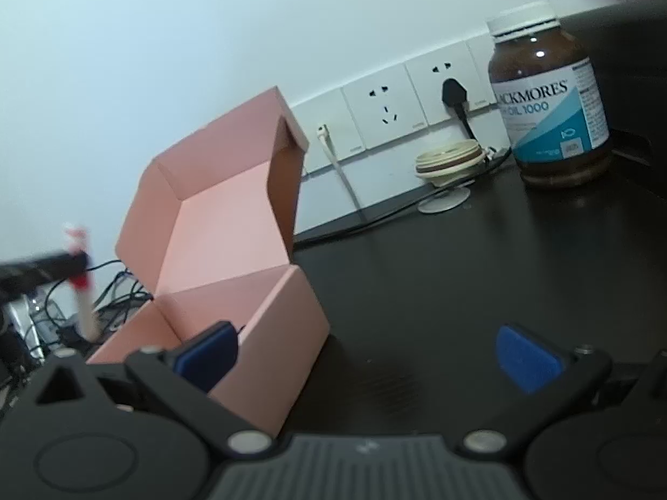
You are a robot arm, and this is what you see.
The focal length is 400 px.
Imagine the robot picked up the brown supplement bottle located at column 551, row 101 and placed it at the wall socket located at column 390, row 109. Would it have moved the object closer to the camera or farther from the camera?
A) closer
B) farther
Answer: B)
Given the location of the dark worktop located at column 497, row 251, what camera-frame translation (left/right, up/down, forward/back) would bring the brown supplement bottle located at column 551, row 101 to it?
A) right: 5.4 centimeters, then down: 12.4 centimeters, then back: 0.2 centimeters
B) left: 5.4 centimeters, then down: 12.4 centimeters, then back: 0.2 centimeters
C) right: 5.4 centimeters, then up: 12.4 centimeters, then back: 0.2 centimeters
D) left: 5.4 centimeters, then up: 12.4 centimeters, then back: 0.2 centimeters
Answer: B)
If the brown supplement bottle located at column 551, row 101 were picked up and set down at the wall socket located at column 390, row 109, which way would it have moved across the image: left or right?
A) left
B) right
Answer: A)
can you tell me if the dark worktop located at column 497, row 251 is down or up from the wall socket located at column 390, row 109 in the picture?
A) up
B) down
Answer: B)
